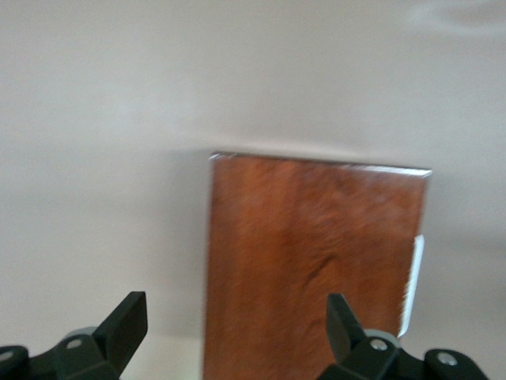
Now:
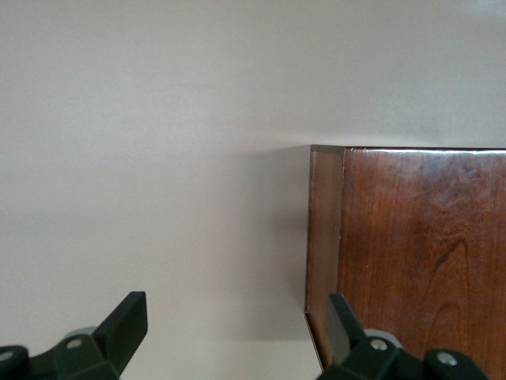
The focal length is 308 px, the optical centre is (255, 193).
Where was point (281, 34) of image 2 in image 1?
[207, 33]
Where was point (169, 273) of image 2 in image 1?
[92, 263]
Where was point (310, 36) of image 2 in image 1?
[236, 37]
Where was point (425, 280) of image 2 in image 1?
[296, 294]
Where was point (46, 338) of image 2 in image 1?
out of view
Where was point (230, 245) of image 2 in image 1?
[151, 240]
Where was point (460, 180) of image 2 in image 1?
[333, 195]
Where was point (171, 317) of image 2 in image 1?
[93, 306]
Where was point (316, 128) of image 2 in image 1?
[239, 130]
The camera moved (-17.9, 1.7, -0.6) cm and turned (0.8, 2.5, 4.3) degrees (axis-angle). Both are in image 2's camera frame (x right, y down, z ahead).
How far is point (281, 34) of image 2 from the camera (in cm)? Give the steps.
Match in image 1: (207, 33)
Lens distortion: small
Corrected for the turn = (207, 33) rotated by (-0.8, -2.5, -4.3) degrees = (182, 42)
Shift in x = 182 - 281 = -99 px
Pixels from centre = 182 - 255 = -73 px
Depth = (focal length * move right - pixels from centre * move ahead) / shift = (308 * (-17.9) - (-73) * (-0.6)) / (-99) = (-5513.2 - 43.8) / (-99) = -5557 / (-99) = 56.1 cm
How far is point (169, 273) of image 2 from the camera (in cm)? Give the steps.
Match in image 1: (92, 263)
Lens distortion: small
Corrected for the turn = (92, 263) rotated by (-0.8, -2.5, -4.3) degrees = (80, 282)
Shift in x = 80 - 169 = -89 px
Pixels from centre = 80 - 255 = -175 px
Depth = (focal length * move right - pixels from centre * move ahead) / shift = (308 * (-17.9) - (-175) * (-0.6)) / (-89) = (-5513.2 - 105) / (-89) = -5618.2 / (-89) = 63.1 cm
